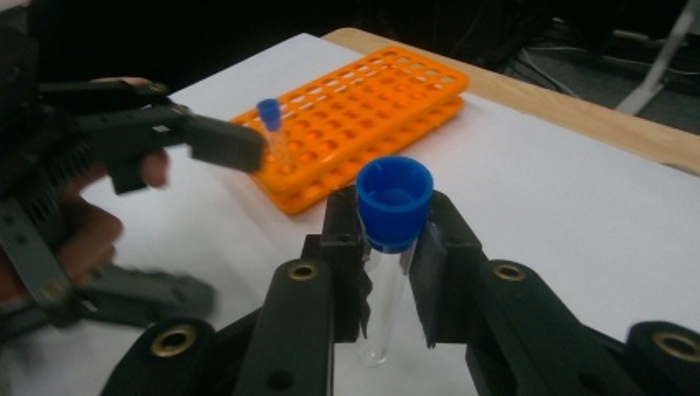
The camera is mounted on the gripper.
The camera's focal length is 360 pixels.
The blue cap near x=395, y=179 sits 3 inches from the camera.
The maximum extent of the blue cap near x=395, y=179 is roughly 1 inch.
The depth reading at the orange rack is 14 inches.
